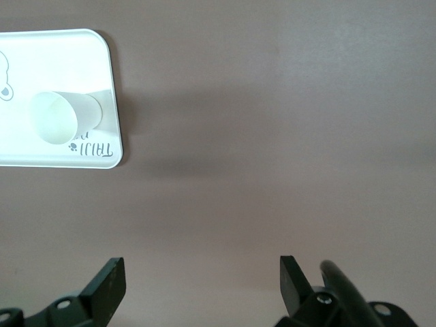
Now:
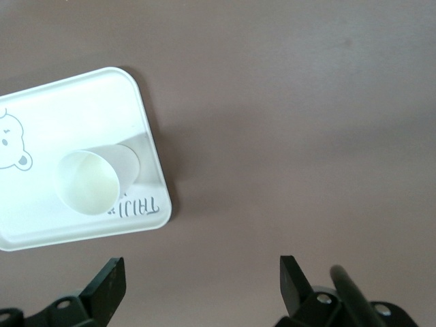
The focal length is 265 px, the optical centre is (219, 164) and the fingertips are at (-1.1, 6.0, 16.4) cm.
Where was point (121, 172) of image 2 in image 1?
[83, 117]
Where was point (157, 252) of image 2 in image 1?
[106, 189]
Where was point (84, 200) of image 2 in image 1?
[50, 132]
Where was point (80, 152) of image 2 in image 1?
[51, 93]
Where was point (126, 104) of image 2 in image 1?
[97, 63]
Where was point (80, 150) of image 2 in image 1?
[52, 92]
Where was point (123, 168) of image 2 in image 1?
[87, 114]
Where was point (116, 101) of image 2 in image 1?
[89, 59]
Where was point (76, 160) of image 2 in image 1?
[48, 99]
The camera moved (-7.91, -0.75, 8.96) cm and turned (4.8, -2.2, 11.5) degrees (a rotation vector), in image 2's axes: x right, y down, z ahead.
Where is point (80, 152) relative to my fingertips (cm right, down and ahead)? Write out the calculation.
Match in image 1: (51, 93)
Lens distortion: small, but the point shifts too little to triangulate reliably
Depth by eye ≈ 29.5 cm
Right of the camera ≈ -15.7 cm
Down from the camera ≈ -1.3 cm
From the fingertips = (right, down, depth) - fingertips = (-15.7, -1.3, 29.5) - (-1.1, 6.0, 16.4) = (-14.6, -7.3, 13.1) cm
Between the fingers? no
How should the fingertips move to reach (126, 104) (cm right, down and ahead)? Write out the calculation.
Match in image 1: (97, 63)
Lens distortion: small, but the point shifts too little to triangulate reliably
Depth by eye ≈ 33.6 cm
Right of the camera = (x - centre x) * depth / focal length = (126 - 219) * 33.6 / 265 = -11.8 cm
Down from the camera = (y - centre y) * depth / focal length = (104 - 164) * 33.6 / 265 = -7.6 cm
From the fingertips = (right, down, depth) - fingertips = (-11.8, -7.6, 33.6) - (-1.1, 6.0, 16.4) = (-10.7, -13.6, 17.2) cm
Between the fingers? no
